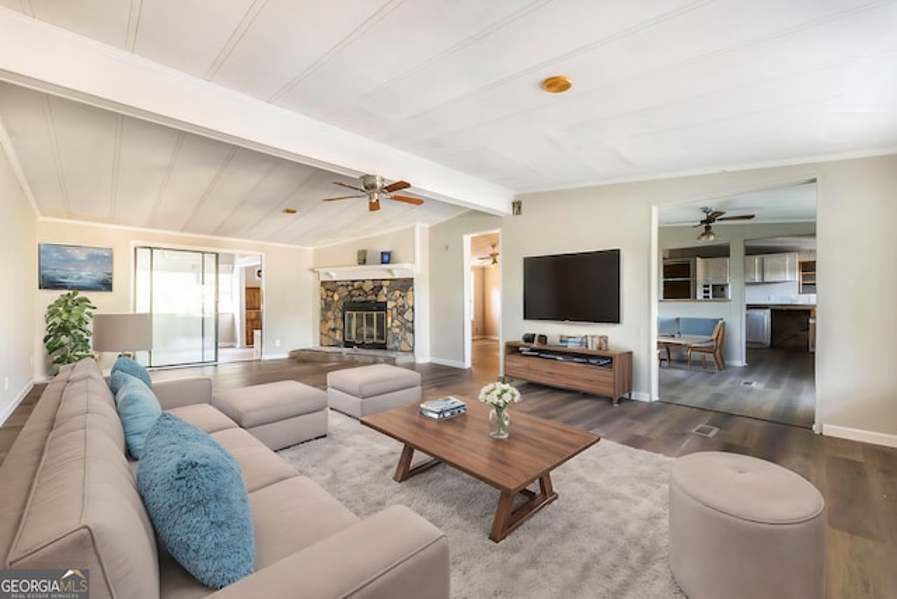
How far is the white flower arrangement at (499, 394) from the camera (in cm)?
227.1
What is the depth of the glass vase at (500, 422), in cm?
230.9
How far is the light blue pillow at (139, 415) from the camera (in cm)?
179.1
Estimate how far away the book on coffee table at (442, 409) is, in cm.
270.1
